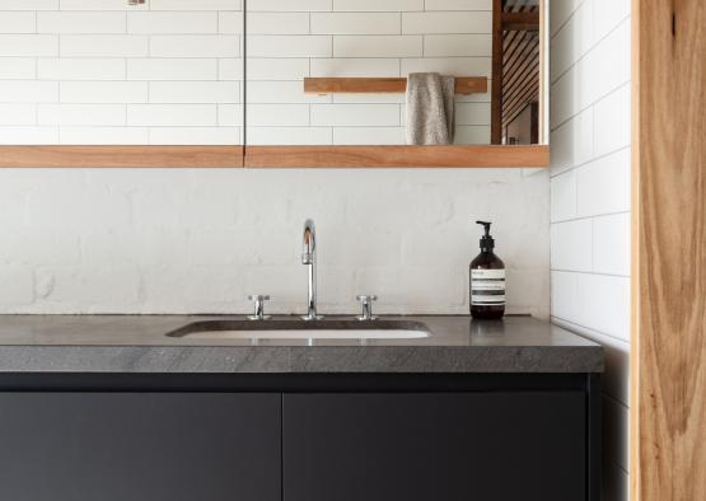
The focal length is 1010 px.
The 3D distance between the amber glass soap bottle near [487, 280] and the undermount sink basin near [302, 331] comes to 0.40 m.
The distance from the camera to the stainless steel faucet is 2.11 m.
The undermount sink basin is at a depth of 2.09 m.
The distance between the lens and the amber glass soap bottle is 2.07 m.
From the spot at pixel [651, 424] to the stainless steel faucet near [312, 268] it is 0.78 m.
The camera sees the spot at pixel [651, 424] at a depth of 1.64 m.
